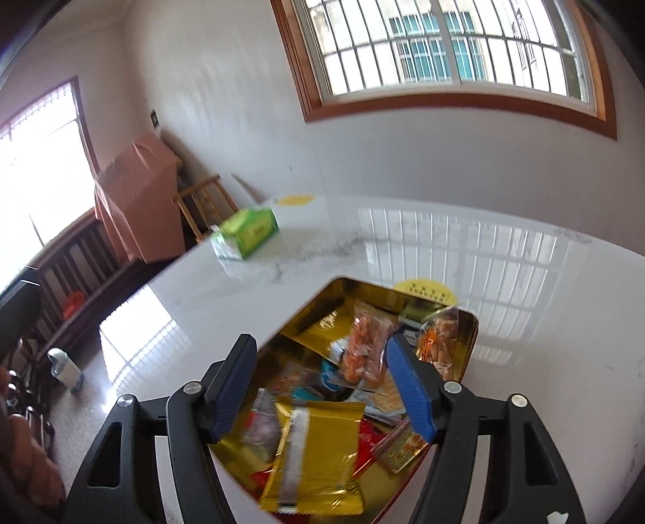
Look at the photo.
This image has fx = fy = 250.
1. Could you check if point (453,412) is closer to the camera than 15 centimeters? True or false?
True.
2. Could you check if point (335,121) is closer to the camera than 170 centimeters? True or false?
True.
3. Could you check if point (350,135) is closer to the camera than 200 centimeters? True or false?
True.
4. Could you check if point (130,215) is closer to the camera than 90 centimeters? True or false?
False.
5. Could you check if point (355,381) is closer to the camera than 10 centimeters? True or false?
False.
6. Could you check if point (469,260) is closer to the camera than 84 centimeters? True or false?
True.
